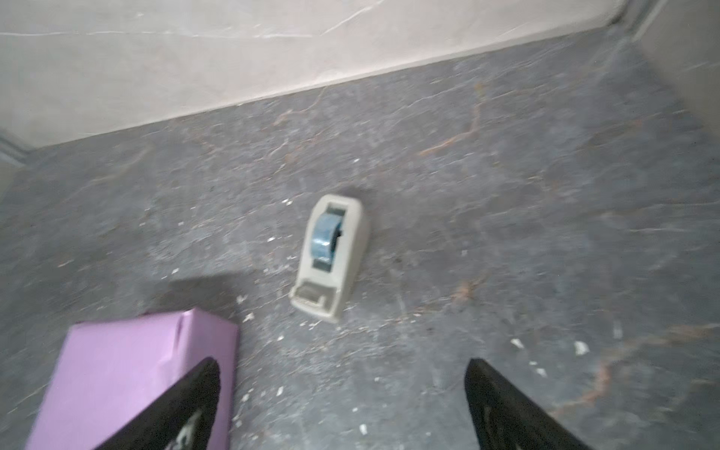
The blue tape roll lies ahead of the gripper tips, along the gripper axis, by 14.8 cm.
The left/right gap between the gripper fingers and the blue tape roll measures 1.5 cm left.
